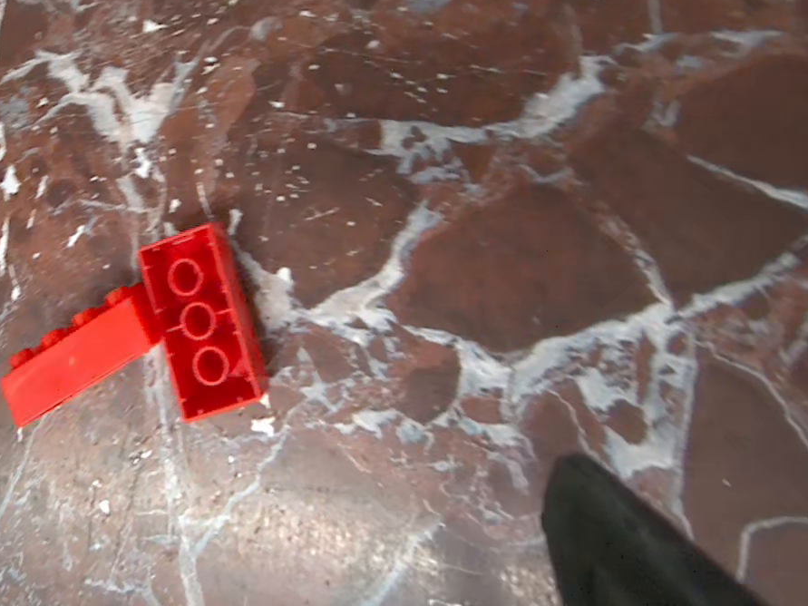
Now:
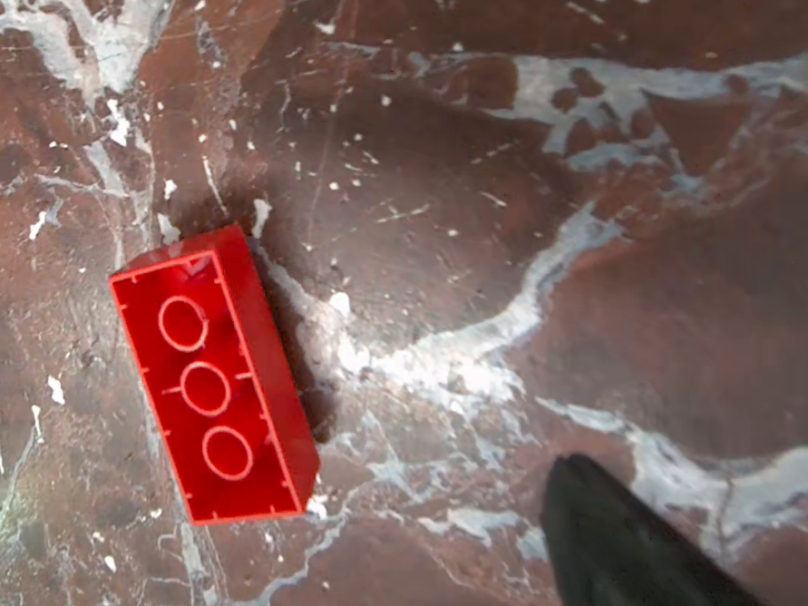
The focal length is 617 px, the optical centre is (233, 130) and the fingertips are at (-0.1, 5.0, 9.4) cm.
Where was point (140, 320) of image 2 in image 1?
[156, 276]
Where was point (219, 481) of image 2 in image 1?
[204, 387]
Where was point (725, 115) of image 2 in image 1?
[486, 150]
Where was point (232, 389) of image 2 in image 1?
[216, 321]
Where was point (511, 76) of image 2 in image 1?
[379, 131]
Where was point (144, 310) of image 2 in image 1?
[160, 269]
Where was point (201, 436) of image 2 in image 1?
[193, 355]
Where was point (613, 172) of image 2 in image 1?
[435, 183]
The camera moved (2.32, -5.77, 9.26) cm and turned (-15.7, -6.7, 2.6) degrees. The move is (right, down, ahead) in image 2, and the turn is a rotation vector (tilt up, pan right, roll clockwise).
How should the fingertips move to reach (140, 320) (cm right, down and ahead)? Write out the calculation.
Match in image 1: (156, 276)
Lens distortion: small
Corrected for the turn = (156, 276) rotated by (15.7, 6.7, -2.6) degrees = (233, 105)
Shift in y = 105 - 320 = -215 px
Pixels from centre = 105 - 130 = -25 px
Depth = (focal length * move down - pixels from centre * move ahead) / shift = (617 * (-5.77) - (-25) * 9.26) / (-215) = (-3560.09 - (-231.5)) / (-215) = -3328.59 / (-215) = 15.5 cm
Right of the camera ~ -2.3 cm
Down from the camera ~ 4.5 cm
Offset = (right, down, depth) - fingertips = (-2.3, 4.5, 15.5) - (-0.1, 5.0, 9.4) = (-2.2, -0.5, 6.1) cm
Would the fingertips close on that exact spot? no
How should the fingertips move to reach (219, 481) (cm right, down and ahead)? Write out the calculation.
Match in image 1: (204, 387)
Lens distortion: small
Corrected for the turn = (204, 387) rotated by (15.7, 6.7, -2.6) degrees = (283, 204)
Shift in y = 204 - 481 = -277 px
Pixels from centre = 204 - 130 = 74 px
Depth = (focal length * move down - pixels from centre * move ahead) / shift = (617 * (-5.77) - 74 * 9.26) / (-277) = (-3560.09 - 685.24) / (-277) = -4245.33 / (-277) = 15.3 cm
Right of the camera ~ -0.3 cm
Down from the camera ~ 8.2 cm
Offset = (right, down, depth) - fingertips = (-0.3, 8.2, 15.3) - (-0.1, 5.0, 9.4) = (-0.2, 3.2, 5.9) cm
Would the fingertips close on that exact spot? no
